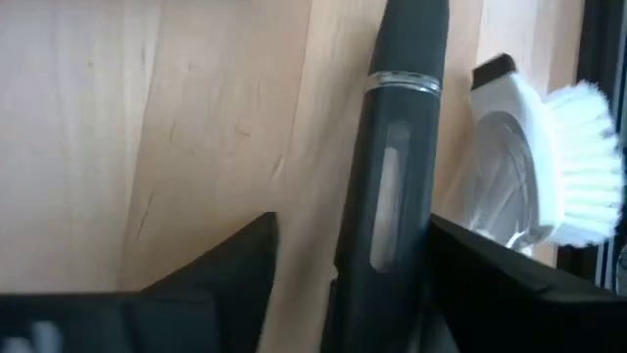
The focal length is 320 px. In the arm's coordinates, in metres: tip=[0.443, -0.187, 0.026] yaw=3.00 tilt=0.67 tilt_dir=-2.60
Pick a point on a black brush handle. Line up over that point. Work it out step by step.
Black brush handle: pixel (393, 176)
Where the gripper would land: (343, 228)
Offset right in the picture ≈ 0.001 m
Offset up in the picture ≈ 0.017 m
Picture right, in the arm's axes = (cos(yaw), sin(yaw)) = (cos(3.00), sin(3.00)) = (-0.990, 0.141)
Picture up, in the arm's axes = (-sin(yaw), cos(yaw)) = (-0.141, -0.990)
Move = offset right · picture right + offset up · picture up = 0.001 · (-0.990, 0.141) + 0.017 · (-0.141, -0.990) = (-0.003, -0.017) m
Goal = tip + move = (0.443, -0.187) + (-0.003, -0.017) = (0.440, -0.204) m
Distance to move = √((-0.003)² + (-0.017)²) = 0.017 m
Lined up already (within 0.02 m)? 0.017 < 0.02, so yes
